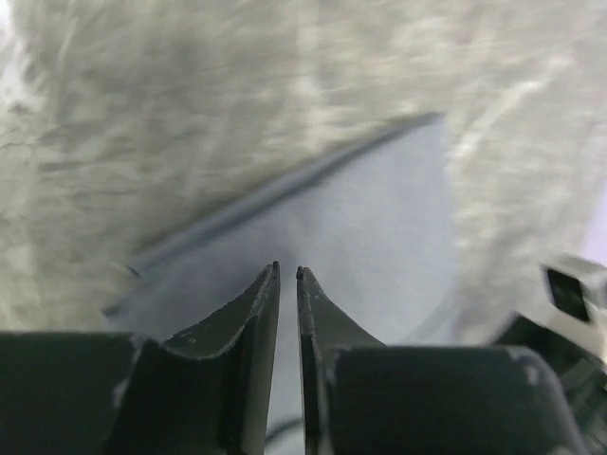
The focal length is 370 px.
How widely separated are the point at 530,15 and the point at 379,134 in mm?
169

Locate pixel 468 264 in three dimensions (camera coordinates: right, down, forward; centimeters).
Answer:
(15.0, 3.2, 33.3)

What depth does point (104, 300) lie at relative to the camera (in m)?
0.150

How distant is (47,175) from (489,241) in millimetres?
344

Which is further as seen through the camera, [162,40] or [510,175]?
[510,175]

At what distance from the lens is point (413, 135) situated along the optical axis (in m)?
0.226

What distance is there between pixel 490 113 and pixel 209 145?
0.736ft

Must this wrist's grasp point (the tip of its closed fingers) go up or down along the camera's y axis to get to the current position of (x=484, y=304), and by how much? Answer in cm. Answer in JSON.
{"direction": "down", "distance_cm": 6.1}

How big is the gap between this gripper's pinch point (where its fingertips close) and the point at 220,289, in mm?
43

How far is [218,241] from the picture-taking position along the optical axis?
0.171 m

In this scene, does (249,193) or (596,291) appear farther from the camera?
(596,291)

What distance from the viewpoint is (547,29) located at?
289mm

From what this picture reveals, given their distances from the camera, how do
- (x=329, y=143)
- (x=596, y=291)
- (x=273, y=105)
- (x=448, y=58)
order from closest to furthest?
(x=273, y=105) → (x=329, y=143) → (x=448, y=58) → (x=596, y=291)

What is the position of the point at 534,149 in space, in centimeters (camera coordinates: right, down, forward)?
(21.6, -7.5, 34.2)

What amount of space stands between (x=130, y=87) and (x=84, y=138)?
2.4 centimetres

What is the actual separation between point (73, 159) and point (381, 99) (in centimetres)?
15.5

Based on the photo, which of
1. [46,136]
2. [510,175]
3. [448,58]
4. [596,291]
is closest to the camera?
[46,136]

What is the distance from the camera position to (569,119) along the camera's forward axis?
1.208 feet

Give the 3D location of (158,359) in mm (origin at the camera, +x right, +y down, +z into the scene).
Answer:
(-16, 14, 40)

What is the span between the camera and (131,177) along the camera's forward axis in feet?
0.464

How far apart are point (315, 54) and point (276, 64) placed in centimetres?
2.2

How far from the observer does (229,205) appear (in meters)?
0.170

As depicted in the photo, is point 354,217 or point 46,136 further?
point 354,217

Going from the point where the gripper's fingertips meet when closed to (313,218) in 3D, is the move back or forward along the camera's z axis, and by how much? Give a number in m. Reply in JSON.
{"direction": "forward", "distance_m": 0.047}

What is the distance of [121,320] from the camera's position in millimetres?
155

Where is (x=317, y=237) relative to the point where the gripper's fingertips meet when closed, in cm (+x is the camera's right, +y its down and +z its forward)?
(1.4, -1.4, 5.1)

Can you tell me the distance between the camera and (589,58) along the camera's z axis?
1.151 feet
